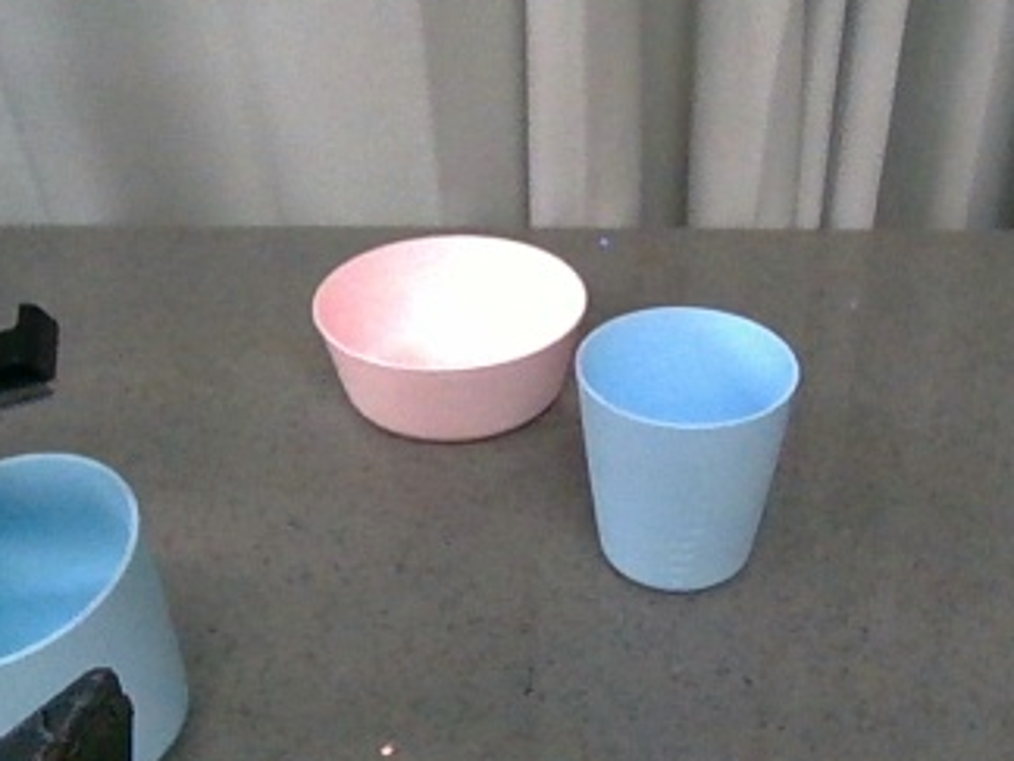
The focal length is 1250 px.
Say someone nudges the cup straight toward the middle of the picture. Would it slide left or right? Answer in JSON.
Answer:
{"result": "left"}
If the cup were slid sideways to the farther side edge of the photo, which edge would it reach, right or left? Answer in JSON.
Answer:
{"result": "left"}
